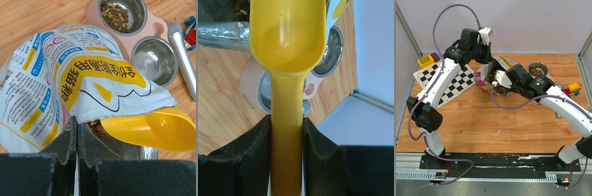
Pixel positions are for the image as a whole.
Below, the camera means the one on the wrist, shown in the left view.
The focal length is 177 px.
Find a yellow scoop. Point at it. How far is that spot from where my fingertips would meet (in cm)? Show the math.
Where the fingertips would meet: at (77, 120), depth ≈ 14.9 cm
Yellow scoop: at (156, 128), depth ≈ 22.1 cm
Ahead = object depth - fingertip depth = 22.1 - 14.9 = 7.2 cm
Right of the fingertips ≈ 9.8 cm
Down from the fingertips ≈ 1.9 cm
Distance = √(ahead² + right² + down²) = √(7.2² + 9.8² + 1.9²) = 12.3 cm
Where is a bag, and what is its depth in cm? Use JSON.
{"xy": [66, 77], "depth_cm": 16.9}
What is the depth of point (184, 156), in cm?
49.5
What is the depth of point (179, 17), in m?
0.538
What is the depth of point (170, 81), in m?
0.447
